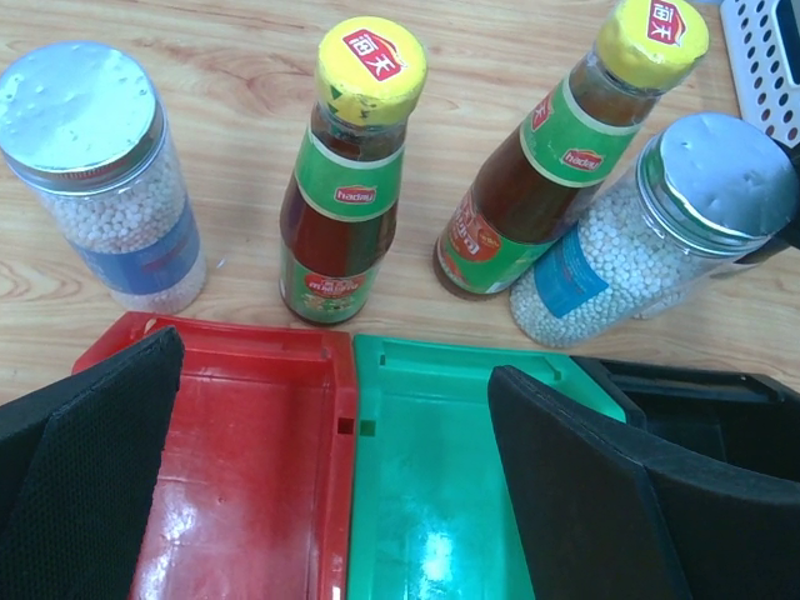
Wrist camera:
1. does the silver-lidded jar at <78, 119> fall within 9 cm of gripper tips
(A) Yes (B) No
(B)
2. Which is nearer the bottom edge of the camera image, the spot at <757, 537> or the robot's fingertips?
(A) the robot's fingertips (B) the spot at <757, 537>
(B)
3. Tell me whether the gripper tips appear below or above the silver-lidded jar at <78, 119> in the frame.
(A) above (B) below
(B)
